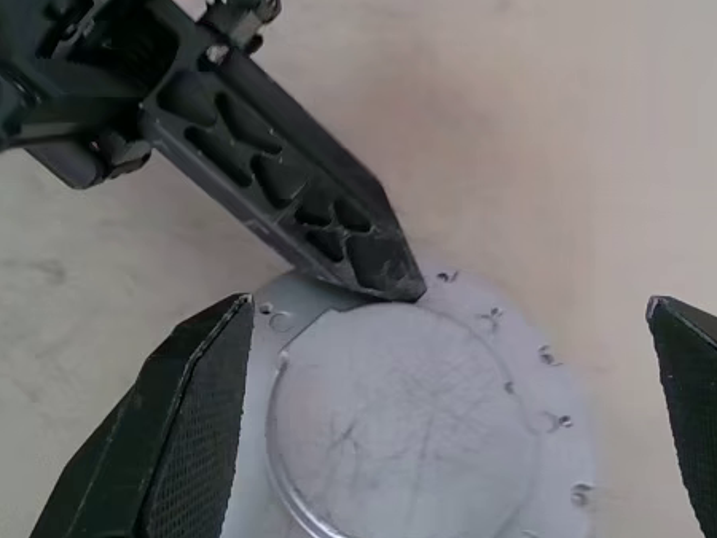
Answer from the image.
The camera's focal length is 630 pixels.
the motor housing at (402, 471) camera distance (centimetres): 13.6
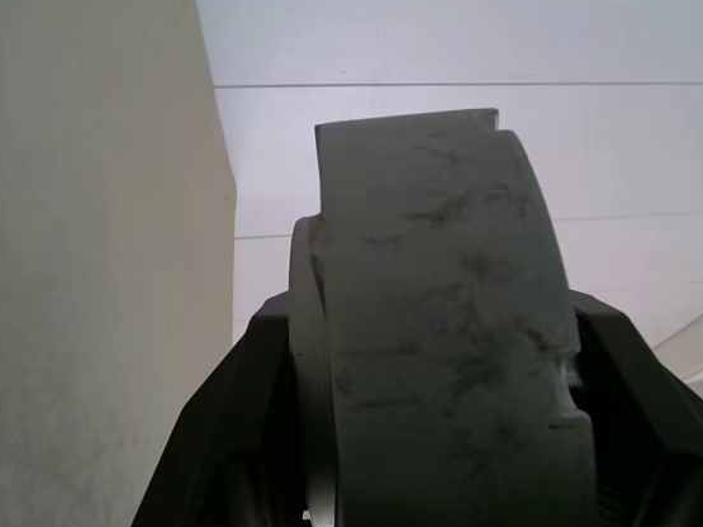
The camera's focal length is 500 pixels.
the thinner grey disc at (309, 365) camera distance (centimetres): 7.2
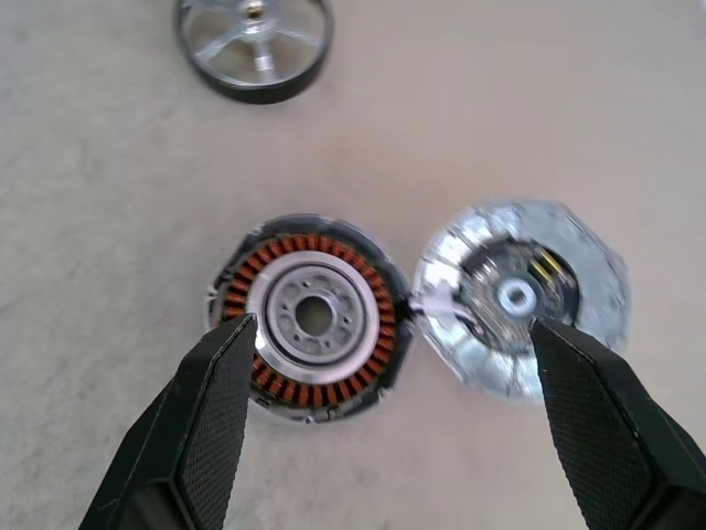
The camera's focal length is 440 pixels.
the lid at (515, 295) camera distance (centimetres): 17.7
